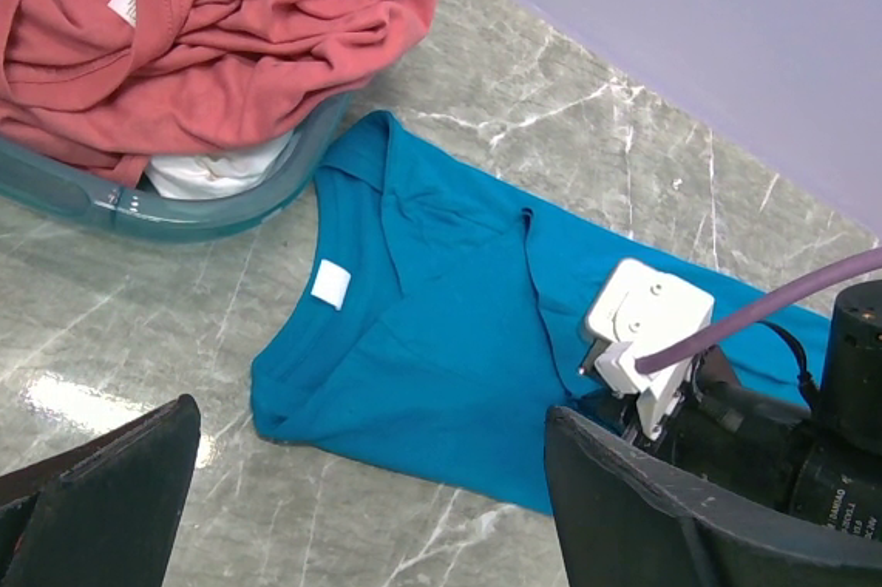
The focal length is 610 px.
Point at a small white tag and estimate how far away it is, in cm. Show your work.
Location: (331, 280)
Endpoints: (325, 302), (337, 265)
Size in pixels = sqrt((337 - 325)**2 + (302 - 265)**2) = 39 px
True size ~ 2.6 cm
Distance = focal length * true size / size in pixels = 610 * 2.6 / 39 = 40.7 cm
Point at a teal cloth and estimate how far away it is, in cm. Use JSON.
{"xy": [451, 345], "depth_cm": 41.0}
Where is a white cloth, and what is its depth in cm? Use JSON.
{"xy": [212, 175], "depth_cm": 35.2}
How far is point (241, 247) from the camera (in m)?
0.377
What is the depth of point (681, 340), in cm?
25.0
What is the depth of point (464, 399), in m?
0.399
